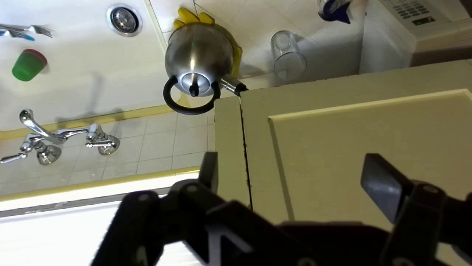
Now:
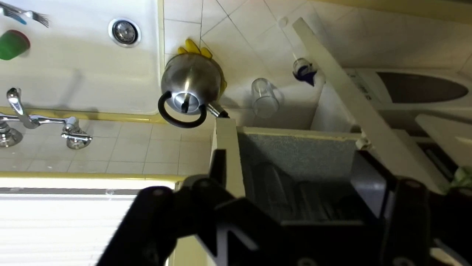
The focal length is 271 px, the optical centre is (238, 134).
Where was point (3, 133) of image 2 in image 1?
[42, 152]
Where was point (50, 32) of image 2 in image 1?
[57, 41]
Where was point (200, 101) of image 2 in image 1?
[210, 79]
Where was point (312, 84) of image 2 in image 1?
[348, 21]
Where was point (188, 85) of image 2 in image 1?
[194, 62]
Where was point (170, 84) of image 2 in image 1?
[173, 66]
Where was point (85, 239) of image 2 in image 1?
hidden
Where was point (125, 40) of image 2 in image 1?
[128, 28]
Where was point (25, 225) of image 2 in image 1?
[71, 239]
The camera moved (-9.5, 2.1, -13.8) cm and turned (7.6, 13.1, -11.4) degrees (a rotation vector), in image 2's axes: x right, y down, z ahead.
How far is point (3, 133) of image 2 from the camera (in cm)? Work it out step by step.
Match in image 1: (42, 152)
Lens distortion: small
Without the rotation = (42, 152) rotated by (-7.6, -13.1, 11.4) degrees = (-79, 141)
Disparity in x = -79 − 3 = -82 px
Pixels from centre = -79 − 238 = -317 px
Depth = (focal length × move right − pixels from centre × move ahead) ÷ disparity = (271 × (-9.5) − (-317) × (-13.8)) ÷ (-82) = (-2574.5 − 4374.6) ÷ (-82) = -6949.1 ÷ (-82) = 84.7 cm
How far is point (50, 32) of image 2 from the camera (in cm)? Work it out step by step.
Match in image 1: (57, 41)
Lens distortion: small
Without the rotation = (57, 41) rotated by (-7.6, -13.1, 11.4) degrees = (-13, 21)
Disparity in x = -13 − 50 = -63 px
Pixels from centre = -13 − 238 = -251 px
Depth = (focal length × move right − pixels from centre × move ahead) ÷ disparity = (271 × (-9.5) − (-251) × (-13.8)) ÷ (-63) = (-2574.5 − 3463.8) ÷ (-63) = -6038.3 ÷ (-63) = 95.8 cm
